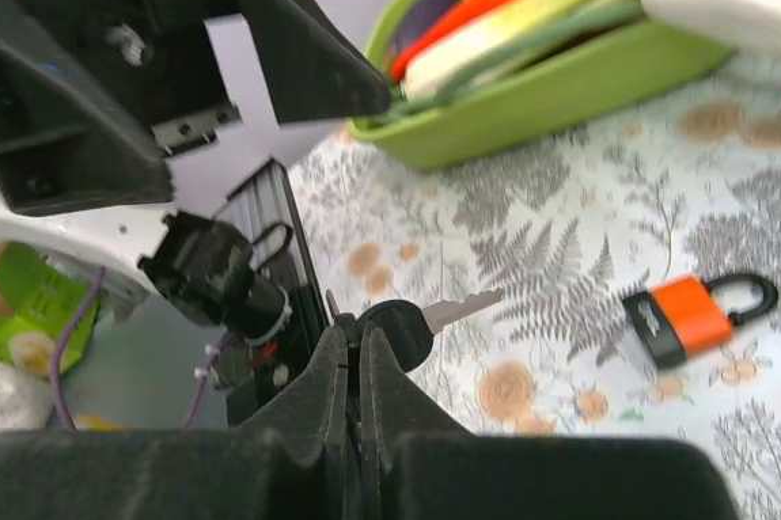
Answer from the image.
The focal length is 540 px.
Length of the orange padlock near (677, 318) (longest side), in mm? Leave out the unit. 75
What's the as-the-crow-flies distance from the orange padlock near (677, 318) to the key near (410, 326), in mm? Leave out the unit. 204
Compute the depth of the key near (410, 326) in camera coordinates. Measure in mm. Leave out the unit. 161
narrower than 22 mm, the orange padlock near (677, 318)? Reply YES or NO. NO
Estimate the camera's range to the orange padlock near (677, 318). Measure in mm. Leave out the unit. 290
